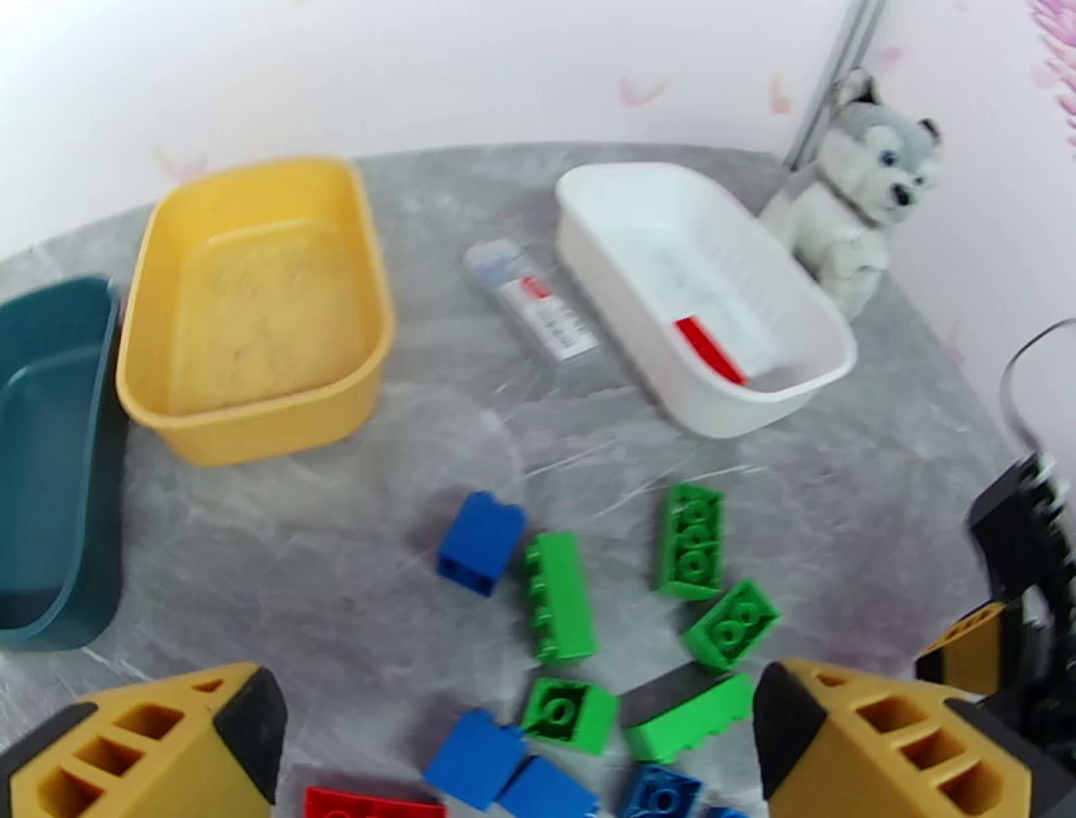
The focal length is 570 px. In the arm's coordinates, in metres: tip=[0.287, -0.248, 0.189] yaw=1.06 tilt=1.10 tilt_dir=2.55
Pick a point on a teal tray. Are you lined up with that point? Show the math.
Teal tray: pixel (61, 416)
Going straight down, the gripper lands at: (467, 738)
Error right in the picture ≈ -0.294 m
Error up in the picture ≈ 0.156 m
Picture right, in the arm's axes = (cos(yaw), sin(yaw)) = (cos(1.06), sin(1.06)) = (0.489, 0.872)
Picture up, in the arm's axes = (-sin(yaw), cos(yaw)) = (-0.872, 0.489)
Move = error right × picture right + error up × picture up = -0.294 × (0.489, 0.872) + 0.156 × (-0.872, 0.489) = (-0.280, -0.180) m
Goal = tip + move = (0.287, -0.248) + (-0.280, -0.180) = (0.007, -0.428) m
Distance to move = √((-0.280)² + (-0.180)²) = 0.333 m
Lined up (within 0.02 m)? 0.333 ≥ 0.02, so no
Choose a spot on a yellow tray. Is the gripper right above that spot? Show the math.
Yellow tray: pixel (260, 327)
Going straight down, the gripper lands at: (467, 738)
Error right in the picture ≈ -0.153 m
Error up in the picture ≈ 0.245 m
Picture right, in the arm's axes = (cos(yaw), sin(yaw)) = (cos(1.06), sin(1.06)) = (0.489, 0.872)
Picture up, in the arm's axes = (-sin(yaw), cos(yaw)) = (-0.872, 0.489)
Move = error right × picture right + error up × picture up = -0.153 × (0.489, 0.872) + 0.245 × (-0.872, 0.489) = (-0.288, -0.014) m
Goal = tip + move = (0.287, -0.248) + (-0.288, -0.014) = (-0.001, -0.262) m
Distance to move = √((-0.288)² + (-0.014)²) = 0.288 m
Lined up (within 0.02 m)? 0.288 ≥ 0.02, so no
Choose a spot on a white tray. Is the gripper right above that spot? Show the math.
White tray: pixel (733, 337)
Going straight down, the gripper lands at: (467, 738)
Error right in the picture ≈ 0.200 m
Error up in the picture ≈ 0.288 m
Picture right, in the arm's axes = (cos(yaw), sin(yaw)) = (cos(1.06), sin(1.06)) = (0.489, 0.872)
Picture up, in the arm's axes = (-sin(yaw), cos(yaw)) = (-0.872, 0.489)
Move = error right × picture right + error up × picture up = 0.200 × (0.489, 0.872) + 0.288 × (-0.872, 0.489) = (-0.153, 0.315) m
Goal = tip + move = (0.287, -0.248) + (-0.153, 0.315) = (0.134, 0.067) m
Distance to move = √((-0.153)² + 0.315²) = 0.350 m
Lined up (within 0.02 m)? 0.350 ≥ 0.02, so no
